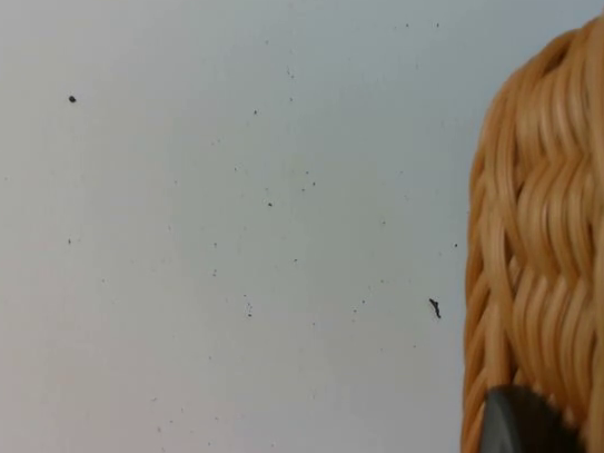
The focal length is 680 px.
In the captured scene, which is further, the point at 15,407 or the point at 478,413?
the point at 15,407

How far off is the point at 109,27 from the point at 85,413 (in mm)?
144

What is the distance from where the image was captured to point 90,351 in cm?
24.5

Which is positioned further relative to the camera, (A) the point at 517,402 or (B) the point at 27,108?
(B) the point at 27,108

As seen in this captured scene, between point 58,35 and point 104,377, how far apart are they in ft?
0.418

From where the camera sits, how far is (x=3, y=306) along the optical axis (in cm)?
23.5

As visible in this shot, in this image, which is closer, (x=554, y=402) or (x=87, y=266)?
(x=554, y=402)

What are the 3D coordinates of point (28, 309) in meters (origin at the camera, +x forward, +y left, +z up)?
(0.238, 0.095, -0.029)

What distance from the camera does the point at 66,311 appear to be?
24.4 centimetres

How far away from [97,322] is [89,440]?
41 mm

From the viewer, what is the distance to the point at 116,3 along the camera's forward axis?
267 millimetres

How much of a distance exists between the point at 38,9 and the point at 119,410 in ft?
0.491

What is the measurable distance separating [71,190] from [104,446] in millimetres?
92

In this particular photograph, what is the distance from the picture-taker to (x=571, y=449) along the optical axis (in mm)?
92

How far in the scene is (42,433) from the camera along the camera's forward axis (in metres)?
0.234

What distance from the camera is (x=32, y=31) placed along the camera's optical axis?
0.254 m

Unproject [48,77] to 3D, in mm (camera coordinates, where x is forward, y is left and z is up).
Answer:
(254, 93, 55)

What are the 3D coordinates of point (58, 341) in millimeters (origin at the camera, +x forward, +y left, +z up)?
(241, 85, -40)

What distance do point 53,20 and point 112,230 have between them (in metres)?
0.081

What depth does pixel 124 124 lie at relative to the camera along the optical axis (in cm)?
26.2

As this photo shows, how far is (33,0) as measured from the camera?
256 millimetres
